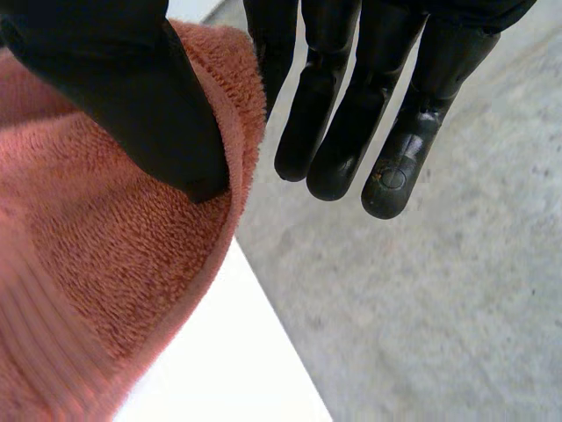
<question>How far off is pixel (542, 104) from pixel (481, 368)?
[A] 19 in
[B] 12 in</question>
<answer>A</answer>
<question>Estimate depth: pixel (342, 222).
[A] 41 in
[B] 28 in</question>
<answer>B</answer>
<question>how far away is pixel (560, 295) from the camera in this shot
[A] 3 in
[B] 12 in
[C] 6 in
[D] 22 in</question>
<answer>D</answer>
<question>Compute the norm of the vector from pixel (536, 331) to pixel (560, 295).
[A] 3 in
[B] 5 in</question>
<answer>A</answer>
<question>Which would the camera see as farther away: pixel (536, 331) or pixel (261, 312)?
[A] pixel (261, 312)
[B] pixel (536, 331)</question>
<answer>A</answer>
